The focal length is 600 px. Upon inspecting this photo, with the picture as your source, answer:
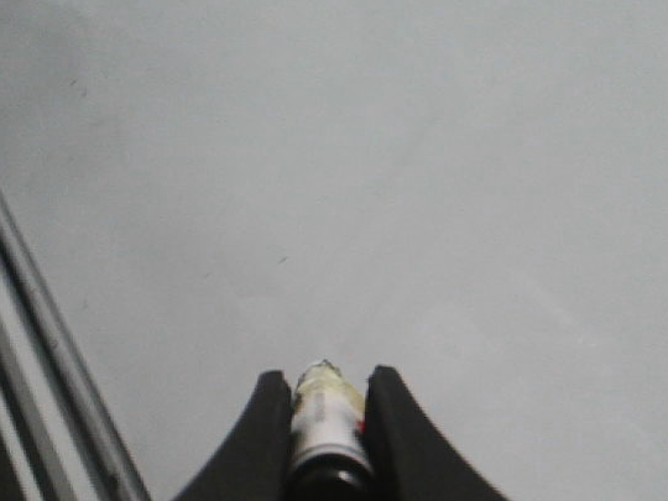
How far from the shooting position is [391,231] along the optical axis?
0.263 meters

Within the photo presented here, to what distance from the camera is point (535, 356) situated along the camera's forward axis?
0.734 ft

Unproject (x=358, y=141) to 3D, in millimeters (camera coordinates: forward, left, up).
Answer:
(278, -11, 50)

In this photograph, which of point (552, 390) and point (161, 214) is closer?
point (552, 390)

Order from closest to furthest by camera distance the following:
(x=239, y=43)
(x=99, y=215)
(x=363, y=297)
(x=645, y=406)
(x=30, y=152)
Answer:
(x=645, y=406) < (x=363, y=297) < (x=239, y=43) < (x=99, y=215) < (x=30, y=152)

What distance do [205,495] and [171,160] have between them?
30.6 centimetres

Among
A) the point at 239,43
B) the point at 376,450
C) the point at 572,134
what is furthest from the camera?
the point at 239,43

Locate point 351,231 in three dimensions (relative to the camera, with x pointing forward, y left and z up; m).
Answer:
(0.276, -0.008, 0.008)

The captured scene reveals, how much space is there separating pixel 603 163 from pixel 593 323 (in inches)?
2.21

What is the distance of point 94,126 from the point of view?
40.9 cm

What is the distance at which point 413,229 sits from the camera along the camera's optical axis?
25.7 cm

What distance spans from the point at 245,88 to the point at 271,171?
5.1 cm

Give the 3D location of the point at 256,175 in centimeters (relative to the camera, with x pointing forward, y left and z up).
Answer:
(31.5, 4.0, 3.9)

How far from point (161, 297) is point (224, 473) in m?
0.290

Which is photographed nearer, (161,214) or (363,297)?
(363,297)

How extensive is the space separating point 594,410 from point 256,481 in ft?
0.556

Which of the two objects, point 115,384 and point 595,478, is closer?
point 595,478

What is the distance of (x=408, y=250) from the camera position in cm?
25.8

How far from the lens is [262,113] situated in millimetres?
315

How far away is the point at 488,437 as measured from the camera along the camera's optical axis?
0.232 meters

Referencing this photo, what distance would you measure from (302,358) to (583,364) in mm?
126

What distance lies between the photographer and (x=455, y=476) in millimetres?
76

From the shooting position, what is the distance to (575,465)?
213 mm
